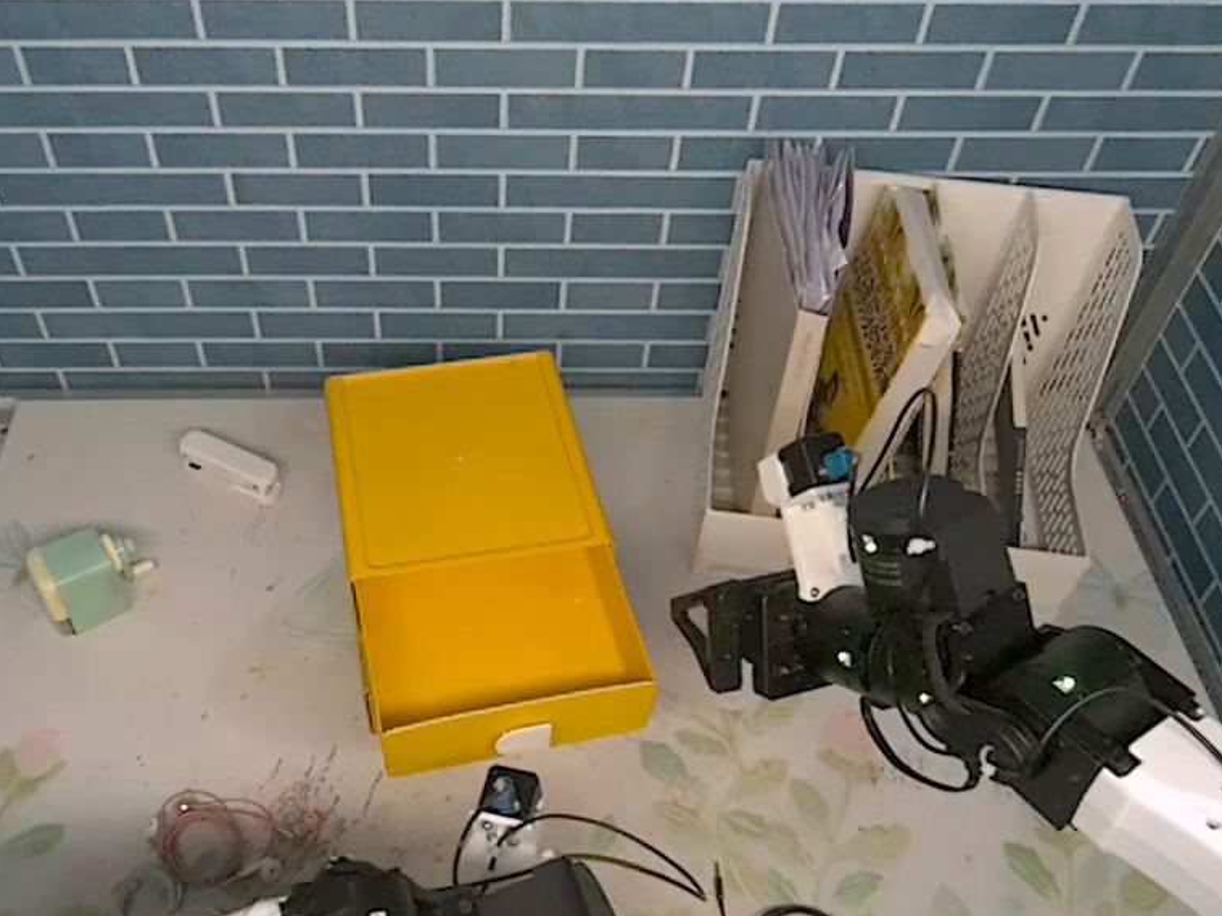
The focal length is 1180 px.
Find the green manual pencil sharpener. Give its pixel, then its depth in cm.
(86, 575), 99.7 cm
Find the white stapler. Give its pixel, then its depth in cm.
(205, 454), 115.1 cm
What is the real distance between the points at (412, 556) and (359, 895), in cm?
32.3
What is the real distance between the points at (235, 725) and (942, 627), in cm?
62.7
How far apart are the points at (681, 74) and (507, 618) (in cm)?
48.2
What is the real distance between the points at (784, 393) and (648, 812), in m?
0.348
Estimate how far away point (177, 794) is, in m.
0.953
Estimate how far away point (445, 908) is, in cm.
57.9
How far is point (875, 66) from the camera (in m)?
0.989
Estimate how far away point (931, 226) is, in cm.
99.6
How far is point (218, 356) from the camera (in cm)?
124.2
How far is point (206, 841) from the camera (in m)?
0.932
